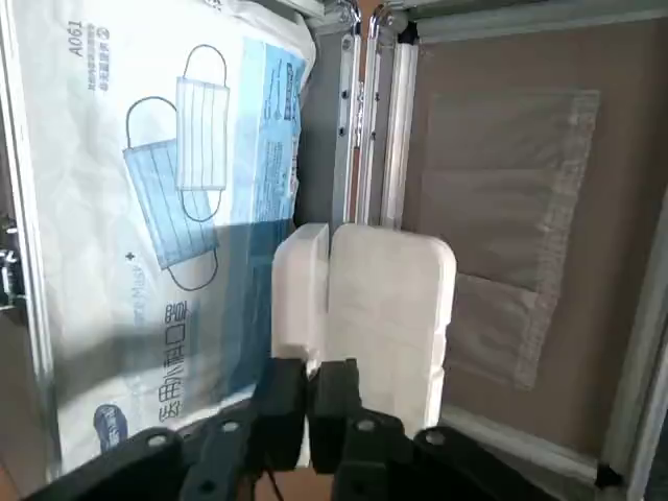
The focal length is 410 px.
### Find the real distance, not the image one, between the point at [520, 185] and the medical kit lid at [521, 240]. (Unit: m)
approx. 0.029 meters

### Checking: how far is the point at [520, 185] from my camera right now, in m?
approx. 0.211 meters

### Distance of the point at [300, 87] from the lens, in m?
approx. 0.220 meters

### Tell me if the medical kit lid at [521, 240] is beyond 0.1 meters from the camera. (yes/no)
yes

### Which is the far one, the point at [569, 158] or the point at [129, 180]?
the point at [569, 158]

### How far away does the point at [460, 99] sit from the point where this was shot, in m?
approx. 0.228 meters

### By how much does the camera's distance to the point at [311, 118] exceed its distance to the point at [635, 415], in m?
approx. 0.049 meters

